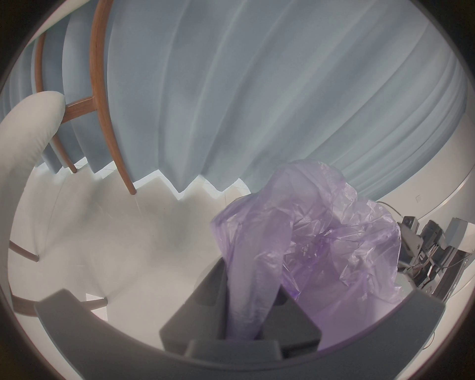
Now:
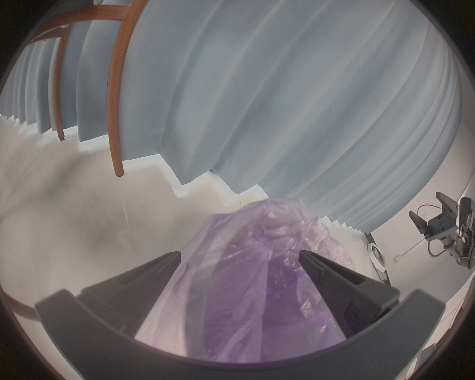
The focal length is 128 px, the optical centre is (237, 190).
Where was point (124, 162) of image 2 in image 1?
[134, 183]
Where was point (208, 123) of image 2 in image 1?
[187, 158]
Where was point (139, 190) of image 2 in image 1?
[150, 201]
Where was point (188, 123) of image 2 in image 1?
[174, 155]
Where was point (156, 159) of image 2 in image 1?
[157, 174]
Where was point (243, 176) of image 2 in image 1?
[223, 180]
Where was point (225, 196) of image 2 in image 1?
[213, 193]
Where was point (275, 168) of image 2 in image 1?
[252, 166]
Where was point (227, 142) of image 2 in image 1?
[208, 156]
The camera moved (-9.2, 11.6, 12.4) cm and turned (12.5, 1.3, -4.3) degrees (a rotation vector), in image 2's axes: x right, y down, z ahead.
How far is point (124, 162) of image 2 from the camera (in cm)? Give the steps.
Same point in image 1: (134, 183)
Lens distortion: too large to triangulate
Depth ≈ 29.8 cm
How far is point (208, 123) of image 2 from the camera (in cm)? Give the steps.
Same point in image 1: (187, 158)
Lens distortion: too large to triangulate
Depth ≈ 24.7 cm
